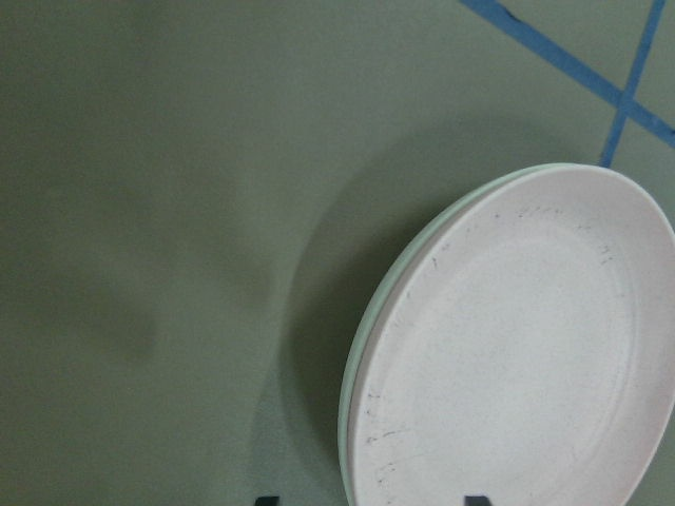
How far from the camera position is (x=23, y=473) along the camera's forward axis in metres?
0.173

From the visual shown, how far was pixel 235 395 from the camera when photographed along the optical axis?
201mm

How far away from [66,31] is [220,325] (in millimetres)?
113

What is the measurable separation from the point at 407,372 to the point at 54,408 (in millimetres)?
140

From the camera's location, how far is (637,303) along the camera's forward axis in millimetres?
274

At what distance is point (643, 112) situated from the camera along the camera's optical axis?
0.889ft

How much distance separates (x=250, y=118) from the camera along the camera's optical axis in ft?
0.606

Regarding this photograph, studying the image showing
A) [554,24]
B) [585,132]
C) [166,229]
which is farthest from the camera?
[585,132]

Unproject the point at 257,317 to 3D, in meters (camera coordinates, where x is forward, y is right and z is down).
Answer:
(0.199, -0.033, 0.025)

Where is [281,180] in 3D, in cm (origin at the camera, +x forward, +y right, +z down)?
(19.4, -2.2, -3.0)

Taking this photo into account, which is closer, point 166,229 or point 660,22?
point 166,229

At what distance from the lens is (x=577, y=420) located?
28.0cm

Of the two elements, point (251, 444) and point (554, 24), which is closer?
point (251, 444)

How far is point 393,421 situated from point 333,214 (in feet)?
0.318

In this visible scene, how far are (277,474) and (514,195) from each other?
0.159 meters

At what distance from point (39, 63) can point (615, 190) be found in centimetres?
23.7

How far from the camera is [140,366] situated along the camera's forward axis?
0.602 ft

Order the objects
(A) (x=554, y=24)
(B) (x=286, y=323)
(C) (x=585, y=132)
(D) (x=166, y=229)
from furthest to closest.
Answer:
1. (C) (x=585, y=132)
2. (A) (x=554, y=24)
3. (B) (x=286, y=323)
4. (D) (x=166, y=229)

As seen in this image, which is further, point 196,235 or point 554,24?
point 554,24

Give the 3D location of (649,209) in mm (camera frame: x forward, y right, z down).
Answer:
(241, 153, -23)

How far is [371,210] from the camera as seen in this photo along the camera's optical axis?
0.213m

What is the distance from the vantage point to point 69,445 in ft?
0.584

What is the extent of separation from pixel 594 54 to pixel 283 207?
181mm
